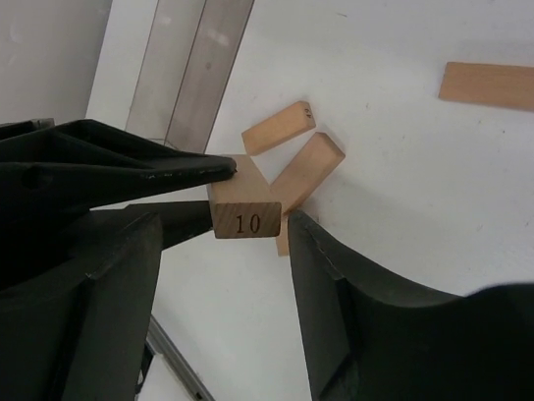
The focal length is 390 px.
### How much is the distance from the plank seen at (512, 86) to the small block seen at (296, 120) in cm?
15.8 cm

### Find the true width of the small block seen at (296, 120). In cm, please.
2.7 cm

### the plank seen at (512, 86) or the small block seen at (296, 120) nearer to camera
the plank

